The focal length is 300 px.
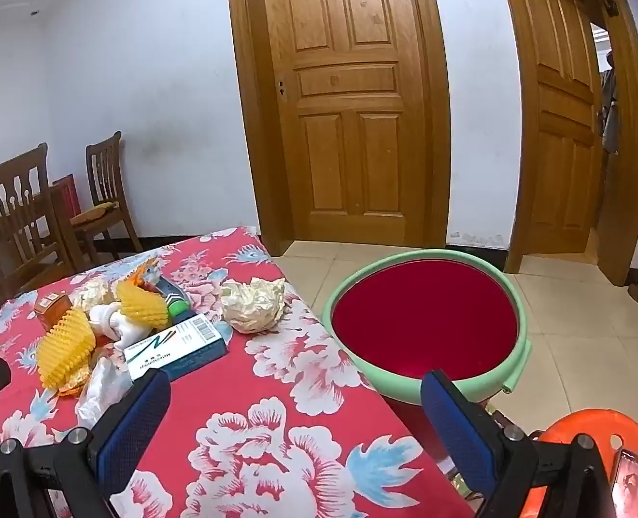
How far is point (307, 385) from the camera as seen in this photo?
0.695 feet

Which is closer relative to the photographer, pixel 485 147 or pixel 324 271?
pixel 485 147

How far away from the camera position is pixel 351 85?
1349mm

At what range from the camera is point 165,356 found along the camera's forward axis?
0.215 meters

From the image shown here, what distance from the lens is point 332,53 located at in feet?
4.226

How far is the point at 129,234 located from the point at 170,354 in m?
1.885

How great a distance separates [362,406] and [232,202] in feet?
5.160

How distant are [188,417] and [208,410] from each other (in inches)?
0.69

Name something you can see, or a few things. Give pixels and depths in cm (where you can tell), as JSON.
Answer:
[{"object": "orange plastic stool", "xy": [578, 423]}, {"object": "larger crumpled cream paper wad", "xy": [254, 303], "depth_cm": 24.5}]

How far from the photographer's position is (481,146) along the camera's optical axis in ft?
3.715

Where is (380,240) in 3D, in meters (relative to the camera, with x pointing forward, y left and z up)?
(1.696, -0.357, 0.109)

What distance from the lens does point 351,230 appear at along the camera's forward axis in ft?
5.630

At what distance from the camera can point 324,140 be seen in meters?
1.526

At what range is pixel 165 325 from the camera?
0.267 m

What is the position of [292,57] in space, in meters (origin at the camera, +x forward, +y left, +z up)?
(1.340, 0.118, 1.099)

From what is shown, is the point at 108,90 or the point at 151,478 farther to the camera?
the point at 108,90

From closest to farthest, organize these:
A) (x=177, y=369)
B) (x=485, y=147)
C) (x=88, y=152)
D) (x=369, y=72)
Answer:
1. (x=177, y=369)
2. (x=485, y=147)
3. (x=369, y=72)
4. (x=88, y=152)

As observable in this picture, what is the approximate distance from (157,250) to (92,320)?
0.848ft
